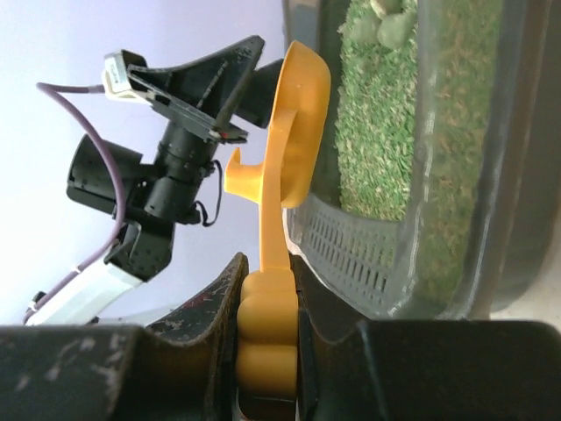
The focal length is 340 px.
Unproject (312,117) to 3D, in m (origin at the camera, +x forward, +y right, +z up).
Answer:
(0.196, 0.018, 0.054)

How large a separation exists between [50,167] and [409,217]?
78.0 centimetres

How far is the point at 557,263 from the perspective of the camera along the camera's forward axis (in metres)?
0.177

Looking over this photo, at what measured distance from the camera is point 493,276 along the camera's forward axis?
14.7 cm

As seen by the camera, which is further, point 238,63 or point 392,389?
point 238,63

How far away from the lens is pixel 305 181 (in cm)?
20.1

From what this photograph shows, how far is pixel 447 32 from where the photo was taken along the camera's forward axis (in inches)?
5.59

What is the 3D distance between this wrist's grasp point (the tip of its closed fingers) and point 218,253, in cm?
69.7

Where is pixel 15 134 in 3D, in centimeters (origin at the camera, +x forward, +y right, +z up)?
(68.9, -53.8, 16.0)

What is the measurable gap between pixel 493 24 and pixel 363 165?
20.0 centimetres

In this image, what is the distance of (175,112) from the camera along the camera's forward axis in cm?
30.8

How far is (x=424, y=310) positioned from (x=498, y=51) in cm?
11.8

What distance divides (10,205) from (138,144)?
290mm

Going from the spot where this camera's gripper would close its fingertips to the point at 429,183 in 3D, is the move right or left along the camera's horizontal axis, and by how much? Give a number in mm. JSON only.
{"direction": "right", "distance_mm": 70}

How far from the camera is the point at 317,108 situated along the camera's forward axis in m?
0.197

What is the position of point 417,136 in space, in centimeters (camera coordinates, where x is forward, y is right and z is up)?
(15.5, 6.2, 3.5)

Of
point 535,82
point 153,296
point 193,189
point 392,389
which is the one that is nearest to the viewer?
point 392,389

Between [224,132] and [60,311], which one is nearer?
[224,132]

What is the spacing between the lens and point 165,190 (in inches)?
14.14

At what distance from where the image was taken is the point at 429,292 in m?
0.161

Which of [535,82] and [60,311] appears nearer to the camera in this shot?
[535,82]

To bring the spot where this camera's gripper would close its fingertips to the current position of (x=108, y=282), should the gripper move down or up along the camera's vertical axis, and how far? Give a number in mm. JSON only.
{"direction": "down", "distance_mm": 64}

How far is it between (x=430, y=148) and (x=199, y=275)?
0.744 metres

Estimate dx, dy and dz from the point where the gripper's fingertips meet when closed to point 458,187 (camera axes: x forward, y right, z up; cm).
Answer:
(0.1, 8.2, 3.2)

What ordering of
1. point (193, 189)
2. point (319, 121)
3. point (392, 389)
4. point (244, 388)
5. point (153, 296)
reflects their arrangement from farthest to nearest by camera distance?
point (153, 296) > point (193, 189) > point (319, 121) > point (244, 388) > point (392, 389)

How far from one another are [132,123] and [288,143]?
0.652 meters

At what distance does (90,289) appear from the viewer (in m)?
0.422
